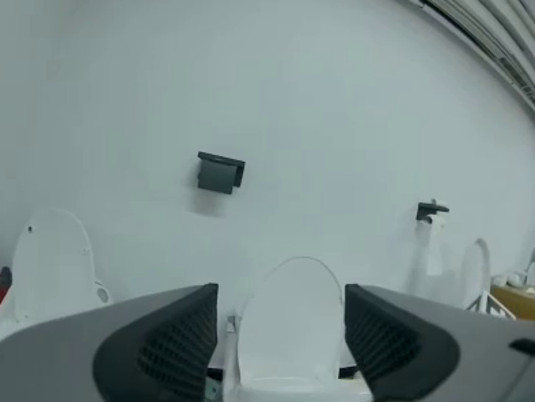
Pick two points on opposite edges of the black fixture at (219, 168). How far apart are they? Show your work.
Real span ≈ 12.4 cm
Edge pixels: (215, 190), (222, 157)
Apparent span = √((222 - 215)² + (190 - 157)²) = 34 px
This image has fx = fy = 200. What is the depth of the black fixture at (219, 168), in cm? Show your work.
Distance = focal length × real span / apparent span = 200 × 12.4 / 34 = 72.9 cm
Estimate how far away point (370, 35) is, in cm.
95.1
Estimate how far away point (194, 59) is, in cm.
78.8
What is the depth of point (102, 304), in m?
0.472
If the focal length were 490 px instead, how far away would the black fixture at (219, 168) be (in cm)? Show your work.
Distance = focal length × real span / apparent span = 490 × 12.4 / 34 = 178.7 cm
